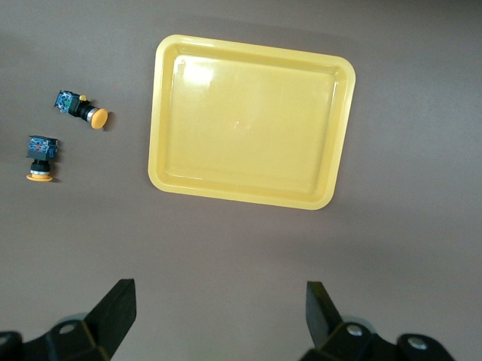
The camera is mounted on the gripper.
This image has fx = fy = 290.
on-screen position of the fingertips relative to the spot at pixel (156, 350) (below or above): above
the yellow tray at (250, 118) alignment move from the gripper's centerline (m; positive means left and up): -0.028, 0.131
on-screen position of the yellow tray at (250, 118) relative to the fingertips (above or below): above
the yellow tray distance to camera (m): 0.523
